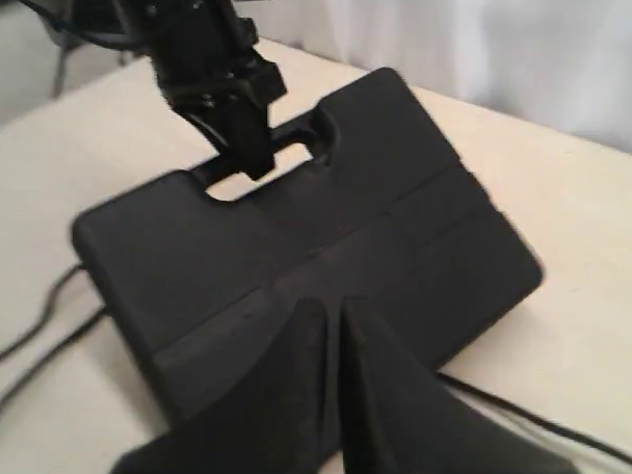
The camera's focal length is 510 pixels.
Now determine: pixel column 221, row 420 or pixel column 98, row 279, which is farther from the camera? Reply in plain English.
It would be pixel column 98, row 279.

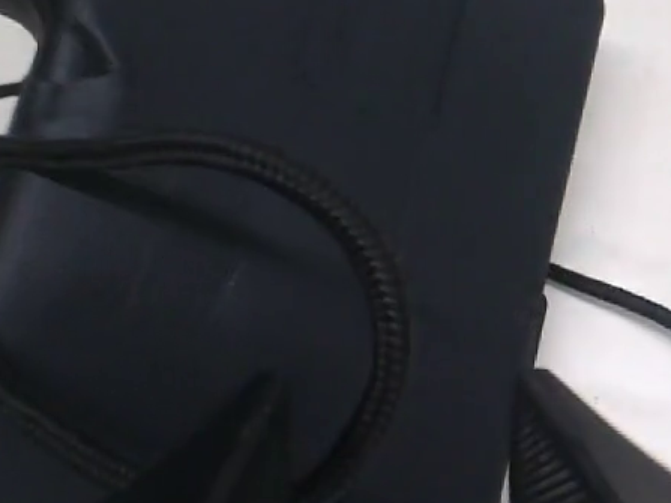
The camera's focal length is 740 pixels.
Now determine: pixel column 668, row 189 or pixel column 416, row 451, which is farther from the camera? Reply in plain English.
It would be pixel column 668, row 189.

